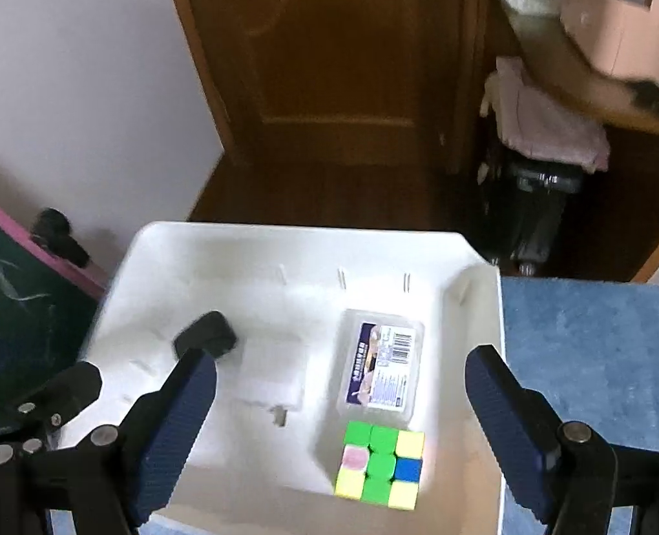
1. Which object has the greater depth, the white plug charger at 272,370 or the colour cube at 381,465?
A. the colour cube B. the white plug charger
B
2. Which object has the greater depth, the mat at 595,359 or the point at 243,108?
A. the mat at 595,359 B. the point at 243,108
B
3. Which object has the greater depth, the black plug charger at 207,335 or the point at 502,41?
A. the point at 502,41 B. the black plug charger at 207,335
A
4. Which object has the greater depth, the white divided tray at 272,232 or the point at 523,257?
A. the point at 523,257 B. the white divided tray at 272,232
A
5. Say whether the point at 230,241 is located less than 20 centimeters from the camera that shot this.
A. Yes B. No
B
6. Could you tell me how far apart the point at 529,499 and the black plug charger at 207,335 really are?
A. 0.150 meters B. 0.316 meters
B
